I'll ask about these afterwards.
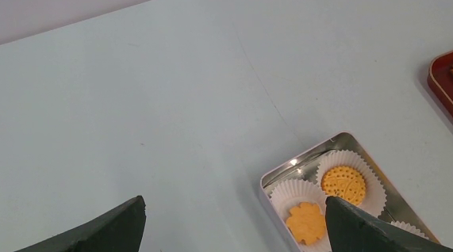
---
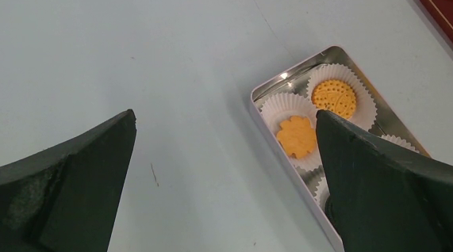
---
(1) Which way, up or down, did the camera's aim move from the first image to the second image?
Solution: Down.
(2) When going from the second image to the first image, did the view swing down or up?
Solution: Up.
